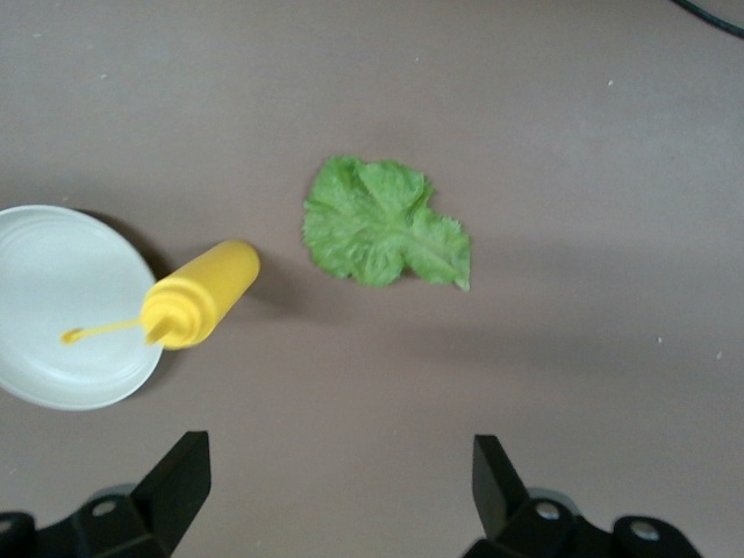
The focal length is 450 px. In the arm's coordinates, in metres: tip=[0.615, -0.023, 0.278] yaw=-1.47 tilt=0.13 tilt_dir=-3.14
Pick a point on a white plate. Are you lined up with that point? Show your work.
White plate: pixel (48, 349)
Going straight down, the gripper lands at: (363, 279)
Error right in the picture ≈ -0.313 m
Error up in the picture ≈ -0.072 m
Picture right, in the arm's axes = (cos(yaw), sin(yaw)) = (cos(-1.47), sin(-1.47)) = (0.101, -0.995)
Picture up, in the arm's axes = (-sin(yaw), cos(yaw)) = (0.995, 0.101)
Move = error right * picture right + error up * picture up = -0.313 * (0.101, -0.995) + (-0.072) * (0.995, 0.101) = (-0.103, 0.304) m
Goal = tip + move = (0.615, -0.023) + (-0.103, 0.304) = (0.512, 0.281) m
Length of the move = sqrt((-0.103)^2 + 0.304^2) = 0.321 m
Lined up (within 0.02 m)? 0.321 >= 0.02, so no
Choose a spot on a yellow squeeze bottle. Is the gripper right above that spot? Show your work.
Yellow squeeze bottle: pixel (198, 293)
Going straight down, the gripper lands at: (363, 279)
Error right in the picture ≈ -0.101 m
Error up in the picture ≈ 0.021 m (measured in the arm's xy plane; from this camera angle, the point appears below the landing spot)
Picture right, in the arm's axes = (cos(yaw), sin(yaw)) = (cos(-1.47), sin(-1.47)) = (0.101, -0.995)
Picture up, in the arm's axes = (-sin(yaw), cos(yaw)) = (0.995, 0.101)
Move = error right * picture right + error up * picture up = -0.101 * (0.101, -0.995) + 0.021 * (0.995, 0.101) = (0.011, 0.103) m
Goal = tip + move = (0.615, -0.023) + (0.011, 0.103) = (0.626, 0.080) m
Length of the move = sqrt(0.011^2 + 0.103^2) = 0.104 m
Lined up (within 0.02 m)? 0.104 >= 0.02, so no
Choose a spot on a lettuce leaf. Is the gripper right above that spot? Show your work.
Lettuce leaf: pixel (384, 227)
Going straight down, the gripper lands at: (363, 279)
Error right in the picture ≈ 0.020 m
Error up in the picture ≈ 0.047 m
Picture right, in the arm's axes = (cos(yaw), sin(yaw)) = (cos(-1.47), sin(-1.47)) = (0.101, -0.995)
Picture up, in the arm's axes = (-sin(yaw), cos(yaw)) = (0.995, 0.101)
Move = error right * picture right + error up * picture up = 0.020 * (0.101, -0.995) + 0.047 * (0.995, 0.101) = (0.049, -0.015) m
Goal = tip + move = (0.615, -0.023) + (0.049, -0.015) = (0.664, -0.038) m
Length of the move = sqrt(0.049^2 + (-0.015)^2) = 0.051 m
Lined up (within 0.02 m)? 0.051 >= 0.02, so no
